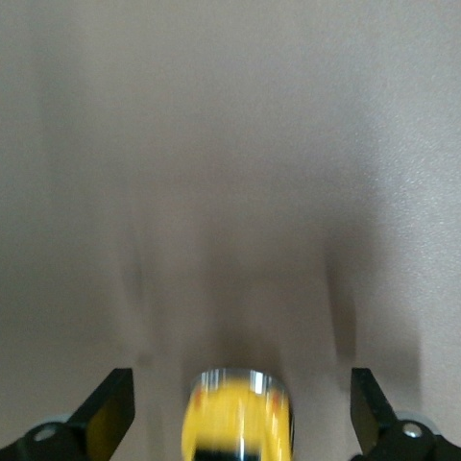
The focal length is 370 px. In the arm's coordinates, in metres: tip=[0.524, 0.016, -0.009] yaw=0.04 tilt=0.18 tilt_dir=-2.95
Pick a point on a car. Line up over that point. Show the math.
Car: at (236, 426)
Where the gripper would land: (242, 375)
Error right in the image ~ 0.005 m
Error up in the image ~ -0.002 m
Image right, in the arm's axes = (cos(yaw), sin(yaw)) = (cos(0.04), sin(0.04)) = (0.999, 0.040)
Image up, in the arm's axes = (-sin(yaw), cos(yaw)) = (-0.040, 0.999)
Move = error right * image right + error up * image up = 0.005 * (0.999, 0.040) + (-0.002) * (-0.040, 0.999) = (0.005, -0.002) m
Target = tip + move = (0.524, 0.016) + (0.005, -0.002) = (0.529, 0.014) m
Length of the move = sqrt(0.005**2 + (-0.002)**2) = 0.005 m
Lined up before moving (within 0.02 m)? 0.005 < 0.02, so yes
